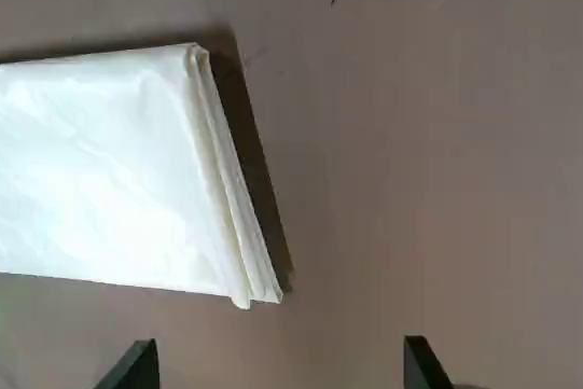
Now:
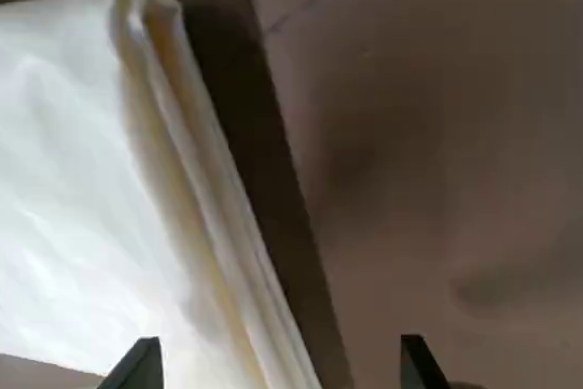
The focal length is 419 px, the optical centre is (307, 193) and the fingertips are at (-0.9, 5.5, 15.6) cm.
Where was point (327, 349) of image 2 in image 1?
[276, 247]
